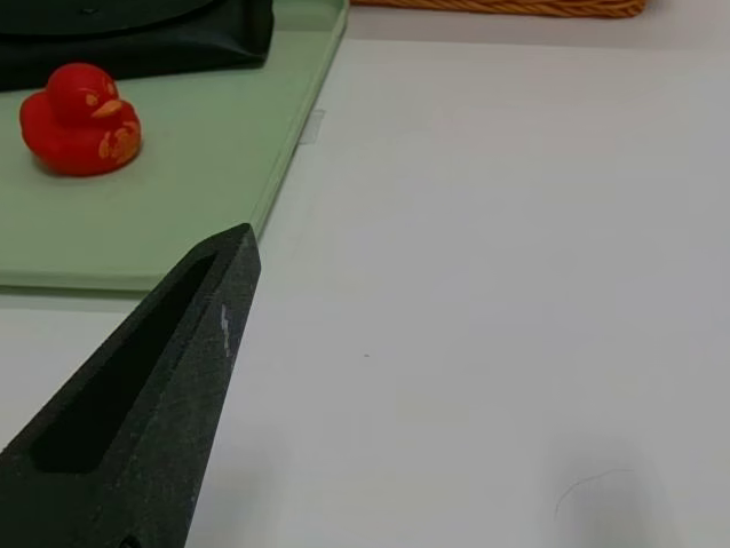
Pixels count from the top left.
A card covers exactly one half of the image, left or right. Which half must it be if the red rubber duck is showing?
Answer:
right
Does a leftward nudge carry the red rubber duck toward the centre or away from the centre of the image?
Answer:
away from the centre
